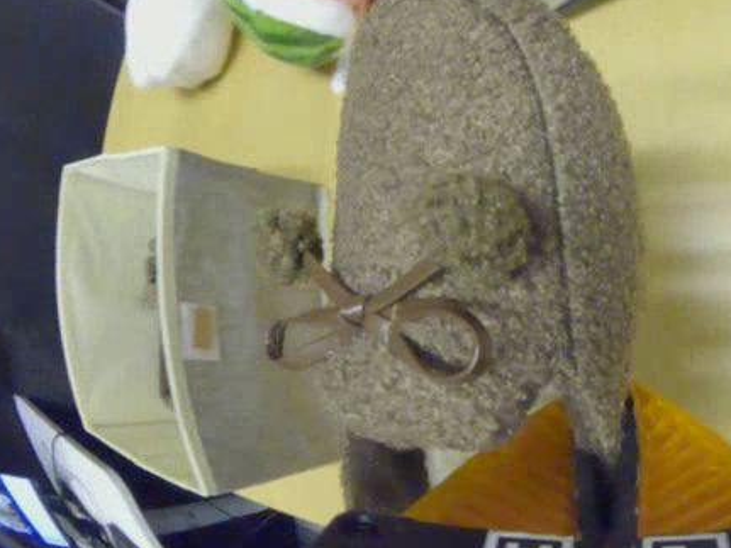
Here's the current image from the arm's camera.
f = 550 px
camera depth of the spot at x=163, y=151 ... 34 centimeters.
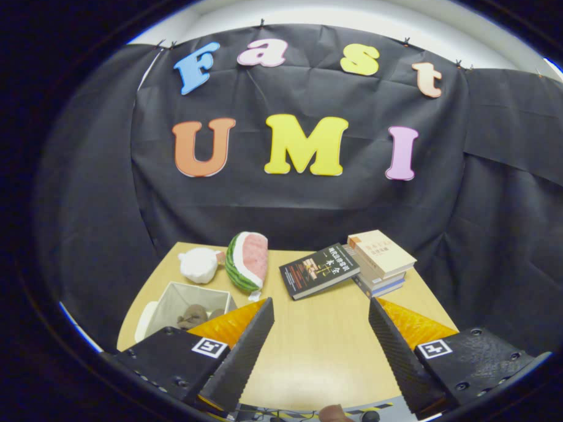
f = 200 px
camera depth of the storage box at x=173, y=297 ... 46 centimeters.
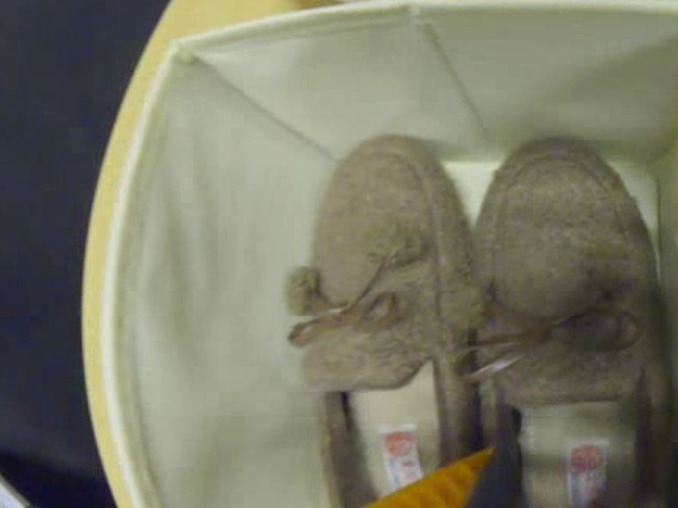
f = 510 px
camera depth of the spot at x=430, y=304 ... 20 centimeters.
